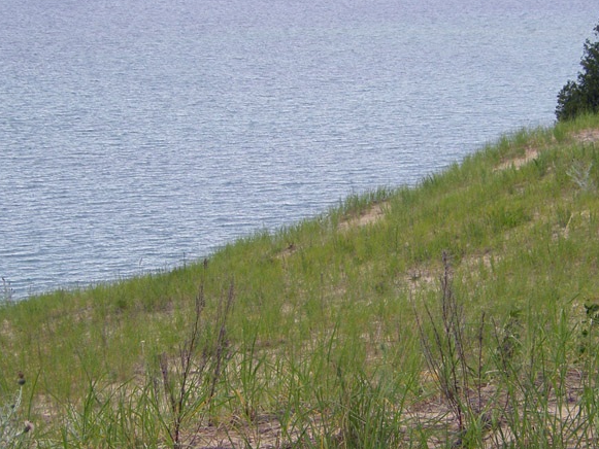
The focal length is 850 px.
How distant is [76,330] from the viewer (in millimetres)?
11124

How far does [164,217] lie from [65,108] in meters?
17.5

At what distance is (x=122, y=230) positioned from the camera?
70.6 ft

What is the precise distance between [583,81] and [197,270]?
14273 mm

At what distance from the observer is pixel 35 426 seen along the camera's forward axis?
4.74 metres

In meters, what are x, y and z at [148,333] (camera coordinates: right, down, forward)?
(-1.62, 1.18, 9.25)

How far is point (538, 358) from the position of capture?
4.55 metres

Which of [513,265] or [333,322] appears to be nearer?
[333,322]

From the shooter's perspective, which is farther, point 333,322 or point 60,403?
point 333,322

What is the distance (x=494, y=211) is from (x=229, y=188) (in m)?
13.3

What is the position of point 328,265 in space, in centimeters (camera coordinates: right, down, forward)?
(43, 61, 1258)

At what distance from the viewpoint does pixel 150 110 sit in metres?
37.6

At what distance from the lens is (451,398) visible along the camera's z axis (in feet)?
13.0

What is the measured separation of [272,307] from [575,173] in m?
6.40

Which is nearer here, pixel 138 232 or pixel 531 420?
pixel 531 420

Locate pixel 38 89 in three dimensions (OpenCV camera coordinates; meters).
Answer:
(-12.76, -6.65, 42.65)

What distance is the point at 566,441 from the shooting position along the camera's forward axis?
3.47 meters

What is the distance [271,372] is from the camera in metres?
5.14

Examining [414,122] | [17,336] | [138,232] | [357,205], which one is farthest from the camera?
[414,122]

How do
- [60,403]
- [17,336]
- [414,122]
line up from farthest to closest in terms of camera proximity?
[414,122]
[17,336]
[60,403]

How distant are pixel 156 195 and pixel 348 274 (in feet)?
45.6

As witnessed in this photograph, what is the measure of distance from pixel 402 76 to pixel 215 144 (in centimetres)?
1917

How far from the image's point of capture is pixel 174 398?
4.68 metres
